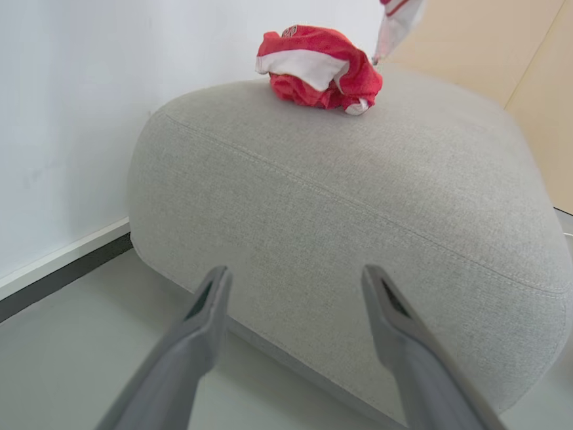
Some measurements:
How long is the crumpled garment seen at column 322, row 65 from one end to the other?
Roughly 0.161 metres at its longest.
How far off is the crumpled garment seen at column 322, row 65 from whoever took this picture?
About 0.351 metres.
